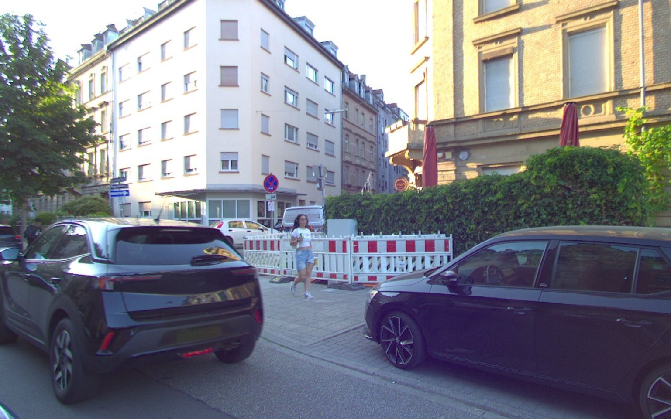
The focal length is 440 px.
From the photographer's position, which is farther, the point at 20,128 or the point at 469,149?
the point at 20,128

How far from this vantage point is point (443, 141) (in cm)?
1661

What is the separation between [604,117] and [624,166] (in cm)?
738

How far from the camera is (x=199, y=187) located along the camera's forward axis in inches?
1155

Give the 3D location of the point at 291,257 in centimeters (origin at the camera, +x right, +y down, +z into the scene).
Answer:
(-84, 91, 842)

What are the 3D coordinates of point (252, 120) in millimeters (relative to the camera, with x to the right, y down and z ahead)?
(-5440, -5732, 29220)

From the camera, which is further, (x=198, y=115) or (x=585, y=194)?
(x=198, y=115)

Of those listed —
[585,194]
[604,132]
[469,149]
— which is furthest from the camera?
[469,149]

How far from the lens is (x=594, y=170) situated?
701 cm

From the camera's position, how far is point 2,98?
18638 millimetres

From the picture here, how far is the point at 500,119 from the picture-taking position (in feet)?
50.4

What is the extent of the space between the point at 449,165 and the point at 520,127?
2915 millimetres

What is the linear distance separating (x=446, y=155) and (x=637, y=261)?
45.5 feet

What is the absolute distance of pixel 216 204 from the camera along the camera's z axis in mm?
28919

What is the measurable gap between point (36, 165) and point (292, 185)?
17271 mm

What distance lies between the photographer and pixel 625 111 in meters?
12.6

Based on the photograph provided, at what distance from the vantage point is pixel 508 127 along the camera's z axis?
49.7 feet

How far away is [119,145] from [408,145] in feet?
101

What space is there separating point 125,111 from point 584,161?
39.2 metres

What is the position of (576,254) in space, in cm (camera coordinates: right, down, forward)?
(196, 36, 346)

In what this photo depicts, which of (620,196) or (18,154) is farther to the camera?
(18,154)

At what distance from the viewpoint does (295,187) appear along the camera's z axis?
34560 millimetres

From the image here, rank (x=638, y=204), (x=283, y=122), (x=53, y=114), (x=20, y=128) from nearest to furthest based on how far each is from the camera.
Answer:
(x=638, y=204) < (x=20, y=128) < (x=53, y=114) < (x=283, y=122)
